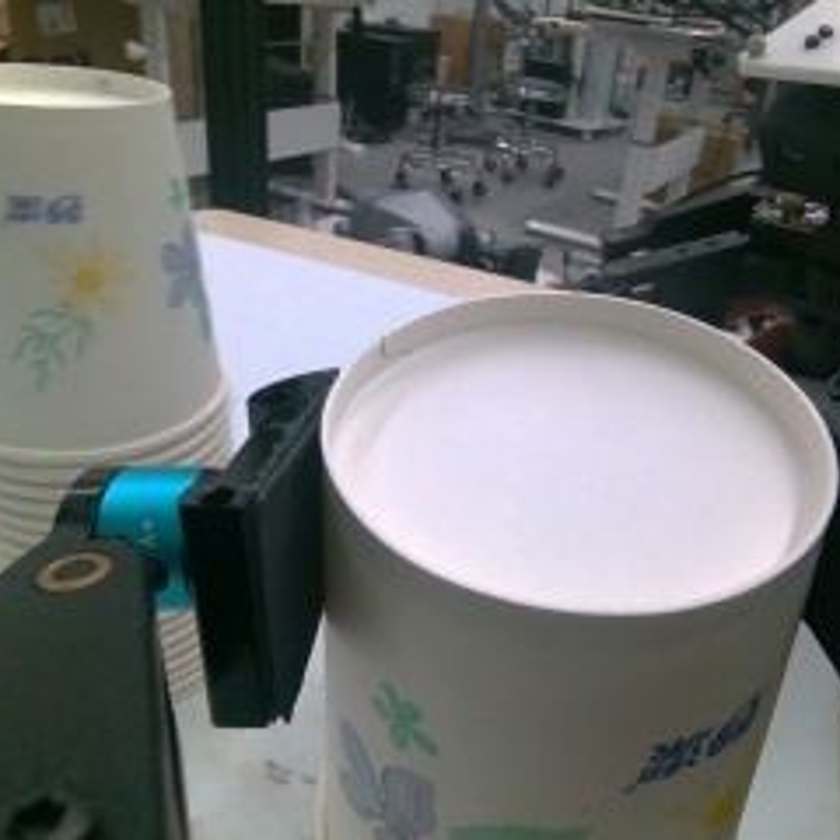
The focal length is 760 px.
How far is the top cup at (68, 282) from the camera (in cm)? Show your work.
Physical size ≈ 9.1 cm
Edge pixels: (40, 68), (91, 446)
Size in the image = √((91 − 40)² + (446 − 68)²) = 381 px
Distance = focal length × physical size / size in the image = 760 × 9.1 / 381 = 18.2 cm
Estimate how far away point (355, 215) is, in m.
2.171
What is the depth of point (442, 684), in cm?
7.6
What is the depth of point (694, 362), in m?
0.104
